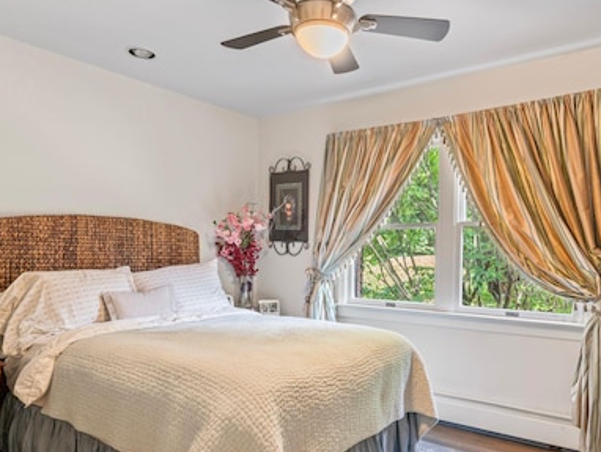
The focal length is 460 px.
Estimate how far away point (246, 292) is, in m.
4.086
